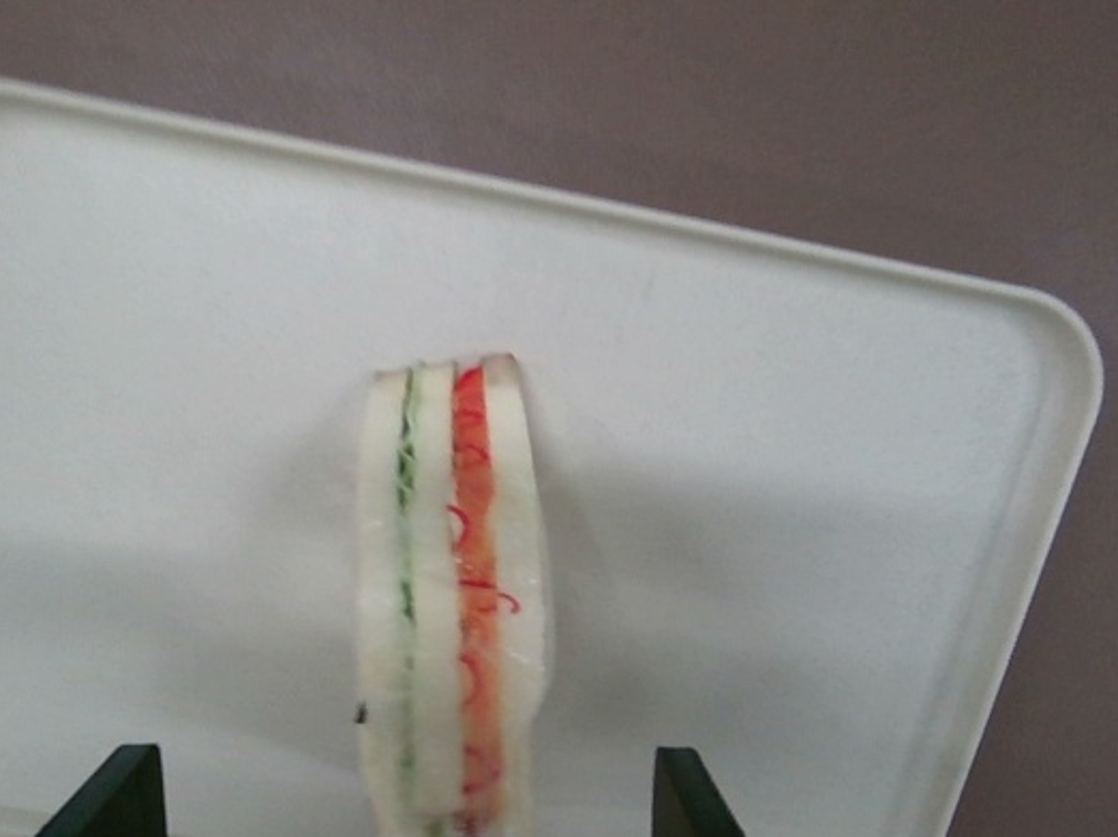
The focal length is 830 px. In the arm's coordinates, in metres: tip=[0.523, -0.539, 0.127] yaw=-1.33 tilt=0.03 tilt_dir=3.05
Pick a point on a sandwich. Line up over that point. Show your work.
Sandwich: pixel (455, 613)
Going straight down, the gripper lands at: (432, 647)
Error right in the picture ≈ 0.006 m
Error up in the picture ≈ 0.008 m
Picture right, in the arm's axes = (cos(yaw), sin(yaw)) = (cos(-1.33), sin(-1.33)) = (0.238, -0.971)
Picture up, in the arm's axes = (-sin(yaw), cos(yaw)) = (0.971, 0.238)
Move = error right · picture right + error up · picture up = 0.006 · (0.238, -0.971) + 0.008 · (0.971, 0.238) = (0.009, -0.004) m
Goal = tip + move = (0.523, -0.539) + (0.009, -0.004) = (0.532, -0.543) m
Distance to move = √(0.009² + (-0.004)²) = 0.010 m
Lined up before moving (within 0.02 m)? 0.010 < 0.02, so yes
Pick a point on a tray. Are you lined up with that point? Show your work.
Tray: pixel (110, 397)
Going straight down, the gripper lands at: (432, 647)
Error right in the picture ≈ -0.108 m
Error up in the picture ≈ 0.063 m
Picture right, in the arm's axes = (cos(yaw), sin(yaw)) = (cos(-1.33), sin(-1.33)) = (0.238, -0.971)
Picture up, in the arm's axes = (-sin(yaw), cos(yaw)) = (0.971, 0.238)
Move = error right · picture right + error up · picture up = -0.108 · (0.238, -0.971) + 0.063 · (0.971, 0.238) = (0.035, 0.120) m
Goal = tip + move = (0.523, -0.539) + (0.035, 0.120) = (0.558, -0.419) m
Distance to move = √(0.035² + 0.120²) = 0.125 m
Lined up (within 0.02 m)? 0.125 ≥ 0.02, so no
